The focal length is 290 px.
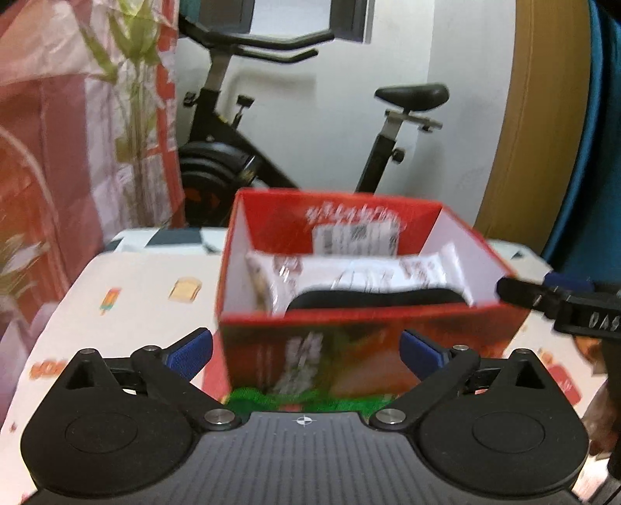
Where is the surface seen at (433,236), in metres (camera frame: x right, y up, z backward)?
(0.197, 0.039, -0.417)

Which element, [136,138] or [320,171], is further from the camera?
[320,171]

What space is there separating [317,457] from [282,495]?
12 millimetres

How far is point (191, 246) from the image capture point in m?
0.480

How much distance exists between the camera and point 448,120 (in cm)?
86.7

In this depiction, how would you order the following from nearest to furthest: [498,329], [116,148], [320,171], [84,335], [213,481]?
1. [213,481]
2. [498,329]
3. [84,335]
4. [116,148]
5. [320,171]

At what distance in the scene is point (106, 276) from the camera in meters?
0.382

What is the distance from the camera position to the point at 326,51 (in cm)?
91.2

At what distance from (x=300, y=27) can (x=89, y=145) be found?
1036mm

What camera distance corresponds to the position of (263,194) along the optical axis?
1.192 ft

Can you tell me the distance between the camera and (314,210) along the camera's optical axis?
1.259 ft

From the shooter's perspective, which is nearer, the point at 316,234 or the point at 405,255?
the point at 316,234

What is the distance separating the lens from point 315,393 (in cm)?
24.3

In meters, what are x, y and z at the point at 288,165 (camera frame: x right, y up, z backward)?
(-0.070, 0.397, -1.158)

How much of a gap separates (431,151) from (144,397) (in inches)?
47.34

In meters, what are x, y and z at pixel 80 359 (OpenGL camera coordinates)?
(-0.077, -0.033, -0.074)

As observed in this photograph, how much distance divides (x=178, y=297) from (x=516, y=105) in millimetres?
855

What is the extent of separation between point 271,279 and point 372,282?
0.112 m

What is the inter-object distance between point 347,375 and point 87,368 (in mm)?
201

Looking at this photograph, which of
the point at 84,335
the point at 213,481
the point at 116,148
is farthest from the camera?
the point at 116,148

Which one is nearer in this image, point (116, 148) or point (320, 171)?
point (116, 148)

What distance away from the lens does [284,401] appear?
0.240 metres

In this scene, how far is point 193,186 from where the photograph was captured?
88.1 cm
